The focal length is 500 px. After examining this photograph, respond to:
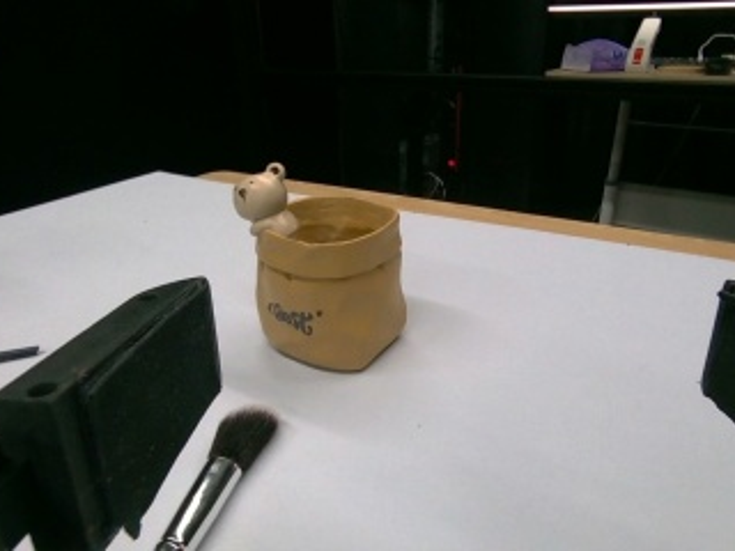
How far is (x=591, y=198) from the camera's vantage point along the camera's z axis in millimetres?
1609

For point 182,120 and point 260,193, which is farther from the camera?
point 182,120

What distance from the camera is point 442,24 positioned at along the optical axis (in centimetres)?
187.4

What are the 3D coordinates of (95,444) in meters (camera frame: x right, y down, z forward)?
(-0.032, 0.020, 0.061)

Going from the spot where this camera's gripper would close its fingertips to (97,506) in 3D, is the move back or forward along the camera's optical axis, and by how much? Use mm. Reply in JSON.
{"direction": "back", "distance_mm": 48}

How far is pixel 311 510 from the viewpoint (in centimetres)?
19.6

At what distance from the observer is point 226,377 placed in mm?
279

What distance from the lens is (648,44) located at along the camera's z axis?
1.055 meters

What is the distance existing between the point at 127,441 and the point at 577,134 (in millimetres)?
1744

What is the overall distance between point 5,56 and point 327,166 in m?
0.781

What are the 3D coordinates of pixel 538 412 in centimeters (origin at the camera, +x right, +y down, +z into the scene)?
(8.2, 6.5, 23.1)

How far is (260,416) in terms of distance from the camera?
228 mm

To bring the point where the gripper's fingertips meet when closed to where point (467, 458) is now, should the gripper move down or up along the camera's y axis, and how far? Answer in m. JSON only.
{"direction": "down", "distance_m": 0.072}

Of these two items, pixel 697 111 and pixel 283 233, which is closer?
pixel 283 233

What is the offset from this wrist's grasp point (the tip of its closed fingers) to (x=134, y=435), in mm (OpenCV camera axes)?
(-50, 15, -42)

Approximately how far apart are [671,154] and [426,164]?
34.99 inches

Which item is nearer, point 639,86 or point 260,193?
point 260,193

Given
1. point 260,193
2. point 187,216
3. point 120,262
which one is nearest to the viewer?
point 260,193

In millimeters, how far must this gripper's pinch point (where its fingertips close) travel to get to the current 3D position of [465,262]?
287

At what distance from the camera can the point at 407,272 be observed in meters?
0.381

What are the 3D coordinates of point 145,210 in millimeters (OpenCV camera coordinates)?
(-234, -70, 554)

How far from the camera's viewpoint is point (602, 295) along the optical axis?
327 millimetres

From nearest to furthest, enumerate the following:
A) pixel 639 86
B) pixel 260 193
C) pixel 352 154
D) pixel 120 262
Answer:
pixel 260 193, pixel 120 262, pixel 639 86, pixel 352 154

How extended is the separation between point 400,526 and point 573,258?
0.272 m

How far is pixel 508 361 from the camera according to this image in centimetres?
26.9

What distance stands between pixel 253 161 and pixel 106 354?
1.543 m

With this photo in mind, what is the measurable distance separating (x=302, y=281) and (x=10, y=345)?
20.7cm
